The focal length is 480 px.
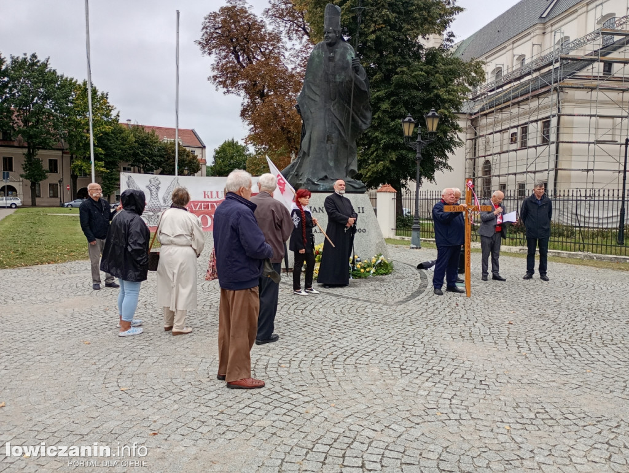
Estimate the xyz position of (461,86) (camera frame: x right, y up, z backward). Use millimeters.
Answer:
(7675, 7852, -25062)

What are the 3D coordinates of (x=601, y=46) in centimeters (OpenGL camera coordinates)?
(1673, 1112, -2794)

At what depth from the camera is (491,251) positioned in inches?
387

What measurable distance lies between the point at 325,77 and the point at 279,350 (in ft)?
22.1

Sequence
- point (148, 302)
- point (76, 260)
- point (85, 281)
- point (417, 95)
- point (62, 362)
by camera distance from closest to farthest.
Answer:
point (62, 362) < point (148, 302) < point (85, 281) < point (76, 260) < point (417, 95)

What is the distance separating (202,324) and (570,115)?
28.1m

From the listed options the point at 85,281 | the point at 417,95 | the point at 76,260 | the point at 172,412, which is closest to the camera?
the point at 172,412

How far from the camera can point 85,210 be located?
8.09 metres

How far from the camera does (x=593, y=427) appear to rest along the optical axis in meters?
3.35

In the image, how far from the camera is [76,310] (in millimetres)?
6758

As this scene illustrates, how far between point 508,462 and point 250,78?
27.1 meters

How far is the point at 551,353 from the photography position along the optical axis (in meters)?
4.99

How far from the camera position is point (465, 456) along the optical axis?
2.96 m

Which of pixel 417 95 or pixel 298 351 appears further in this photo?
pixel 417 95

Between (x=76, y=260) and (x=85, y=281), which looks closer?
(x=85, y=281)

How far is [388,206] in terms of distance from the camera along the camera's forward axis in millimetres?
20219

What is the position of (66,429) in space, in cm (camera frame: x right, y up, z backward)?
(-167, -130, -323)

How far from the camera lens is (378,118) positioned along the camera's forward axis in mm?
23938

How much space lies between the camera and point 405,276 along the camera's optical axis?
9766mm

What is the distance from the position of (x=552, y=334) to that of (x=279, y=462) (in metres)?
4.18

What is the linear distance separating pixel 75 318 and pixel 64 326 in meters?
0.41

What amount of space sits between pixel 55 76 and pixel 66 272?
53328 millimetres

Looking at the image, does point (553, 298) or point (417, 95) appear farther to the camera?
point (417, 95)
